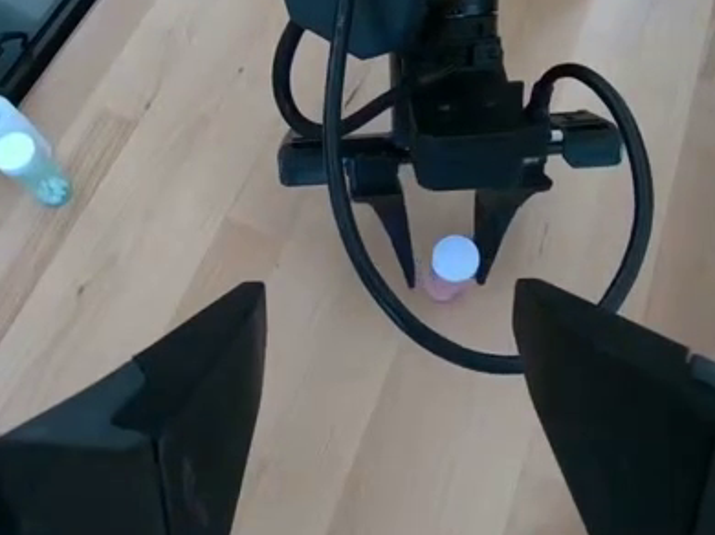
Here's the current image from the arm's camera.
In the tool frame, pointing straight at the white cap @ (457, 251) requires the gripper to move down.
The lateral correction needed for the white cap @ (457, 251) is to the right.
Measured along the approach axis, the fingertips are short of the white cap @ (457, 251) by 21 cm.
